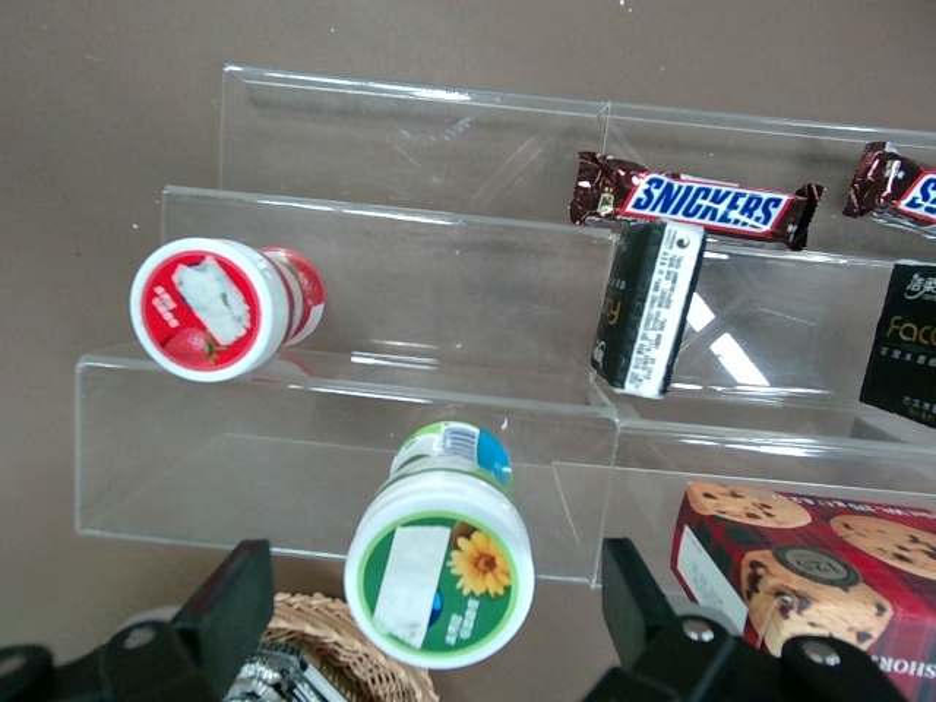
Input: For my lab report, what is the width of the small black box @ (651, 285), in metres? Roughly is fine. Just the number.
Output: 0.04
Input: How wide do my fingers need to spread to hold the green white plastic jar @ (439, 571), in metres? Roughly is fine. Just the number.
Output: 0.05
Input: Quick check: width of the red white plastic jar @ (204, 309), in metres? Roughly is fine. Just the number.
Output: 0.05
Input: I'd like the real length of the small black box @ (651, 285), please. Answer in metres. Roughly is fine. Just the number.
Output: 0.07
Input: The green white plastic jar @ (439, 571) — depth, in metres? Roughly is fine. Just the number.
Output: 0.16
